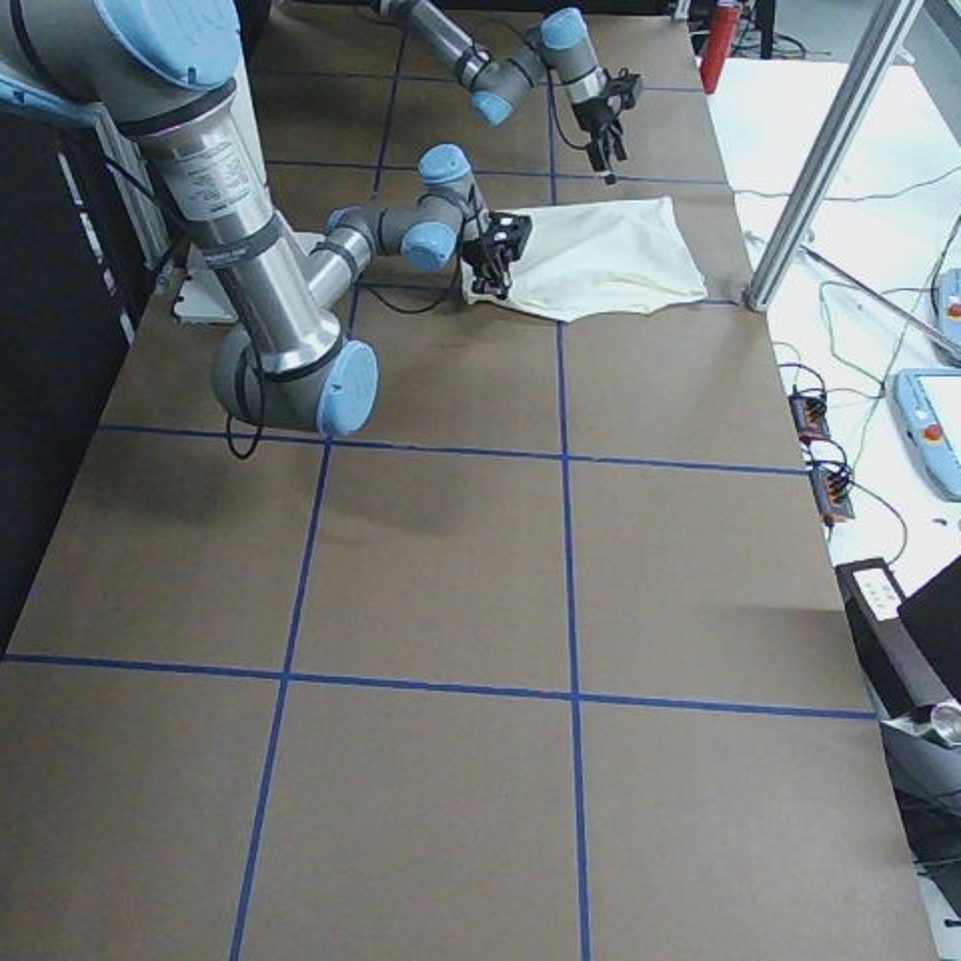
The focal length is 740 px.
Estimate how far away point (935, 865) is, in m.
0.966
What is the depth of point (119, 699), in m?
1.002
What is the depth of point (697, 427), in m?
1.274
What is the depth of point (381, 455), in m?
1.232
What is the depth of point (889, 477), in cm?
133.8
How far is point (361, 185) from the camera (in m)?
1.662
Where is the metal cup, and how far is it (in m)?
(953, 723), 1.062 m
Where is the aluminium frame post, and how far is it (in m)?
(819, 173), 1.194 m
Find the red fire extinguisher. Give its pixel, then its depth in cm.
(723, 35), 196.5 cm
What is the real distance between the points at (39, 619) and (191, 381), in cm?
47.4
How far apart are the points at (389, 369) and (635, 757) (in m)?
0.757
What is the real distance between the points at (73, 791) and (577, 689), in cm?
66.6
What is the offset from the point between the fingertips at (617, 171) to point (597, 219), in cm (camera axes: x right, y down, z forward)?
-3.4, 8.8, 3.5
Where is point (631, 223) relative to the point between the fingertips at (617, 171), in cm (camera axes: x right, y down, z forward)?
3.2, 10.5, 1.1
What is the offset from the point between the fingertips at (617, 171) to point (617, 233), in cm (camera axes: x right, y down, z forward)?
-0.4, 13.4, -1.4
